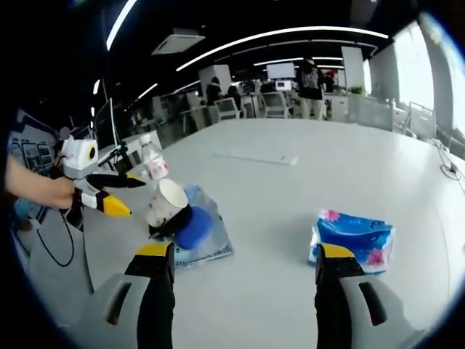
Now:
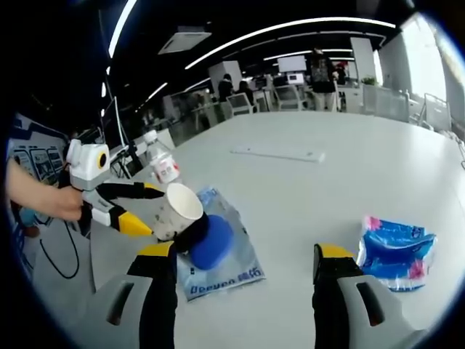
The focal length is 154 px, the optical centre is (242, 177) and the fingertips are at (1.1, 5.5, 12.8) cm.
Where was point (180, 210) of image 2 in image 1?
[170, 200]
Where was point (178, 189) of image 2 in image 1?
[168, 183]
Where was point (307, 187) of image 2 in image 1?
[277, 186]
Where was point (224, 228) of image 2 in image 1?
[204, 217]
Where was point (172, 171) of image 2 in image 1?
[162, 170]
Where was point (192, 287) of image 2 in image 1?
[177, 262]
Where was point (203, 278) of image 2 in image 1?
[186, 256]
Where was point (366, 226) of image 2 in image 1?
[323, 216]
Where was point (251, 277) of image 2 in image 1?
[224, 253]
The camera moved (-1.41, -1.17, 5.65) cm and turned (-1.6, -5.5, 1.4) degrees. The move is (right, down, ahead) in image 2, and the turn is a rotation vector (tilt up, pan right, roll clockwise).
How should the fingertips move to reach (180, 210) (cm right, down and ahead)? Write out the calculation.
Same point in image 1: (170, 200)
Lens distortion: small
With the camera's turn undone = (170, 200) rotated by (1.6, 5.5, -1.4) degrees = (188, 196)
Shift in y = 196 - 210 = -14 px
Pixels from centre = 196 - 177 = 19 px
Depth = (focal length × move down - pixels from centre × move ahead) / shift = (154 × (-1.17) - 19 × 5.65) / (-14) = (-180.18 - 107.35) / (-14) = -287.53 / (-14) = 20.5 cm
Right of the camera ≈ -8.9 cm
Down from the camera ≈ 4.8 cm
Offset = (right, down, depth) - fingertips = (-8.9, 4.8, 20.5) - (1.1, 5.5, 12.8) = (-10.0, -0.7, 7.7) cm
Is that point where the fingertips would close? no
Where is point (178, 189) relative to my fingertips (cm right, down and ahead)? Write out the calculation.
Same point in image 1: (168, 183)
Lens distortion: small
With the camera's turn undone = (168, 183) rotated by (1.6, 5.5, -1.4) degrees = (186, 180)
Shift in y = 180 - 189 = -9 px, too small to triangulate
Depth by eye ≈ 22.8 cm
Right of the camera ≈ -10.1 cm
Down from the camera ≈ 1.8 cm
Offset = (right, down, depth) - fingertips = (-10.1, 1.8, 22.8) - (1.1, 5.5, 12.8) = (-11.2, -3.7, 10.0) cm
Is that point where the fingertips would close? no
